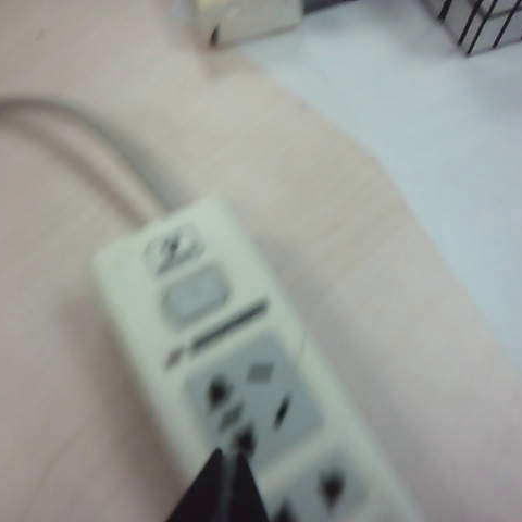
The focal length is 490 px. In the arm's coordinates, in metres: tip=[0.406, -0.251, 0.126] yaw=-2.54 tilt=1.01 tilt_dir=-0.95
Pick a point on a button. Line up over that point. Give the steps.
Button: at (198, 294)
Spot straight below the gripper: (253, 493)
Gap right in the image ≈ -0.020 m
Gap up in the image ≈ 0.060 m
Image right, in the arm's axes = (cos(yaw), sin(yaw)) = (cos(-2.54), sin(-2.54)) = (-0.824, -0.566)
Image up, in the arm's axes = (-sin(yaw), cos(yaw)) = (0.566, -0.824)
Move = gap right × image right + gap up × image up = -0.020 × (-0.824, -0.566) + 0.060 × (0.566, -0.824) = (0.050, -0.038) m
Goal = tip + move = (0.406, -0.251) + (0.050, -0.038) = (0.456, -0.289) m
Length of the move = √(0.050² + (-0.038)²) = 0.063 m
Lined up before the move (within 0.02 m)? 0.063 ≥ 0.02, so no
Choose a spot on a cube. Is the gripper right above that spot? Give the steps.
Cube: at (481, 26)
Spot straight below the gripper: (253, 493)
Gap right in the image ≈ 0.110 m
Gap up in the image ≈ 0.222 m
Image right, in the arm's axes = (cos(yaw), sin(yaw)) = (cos(-2.54), sin(-2.54)) = (-0.824, -0.566)
Image up, in the arm's axes = (-sin(yaw), cos(yaw)) = (0.566, -0.824)
Move = gap right × image right + gap up × image up = 0.110 × (-0.824, -0.566) + 0.222 × (0.566, -0.824) = (0.035, -0.245) m
Goal = tip + move = (0.406, -0.251) + (0.035, -0.245) = (0.441, -0.496) m
Length of the move = √(0.035² + (-0.245)²) = 0.247 m
Lined up (within 0.02 m)? 0.247 ≥ 0.02, so no
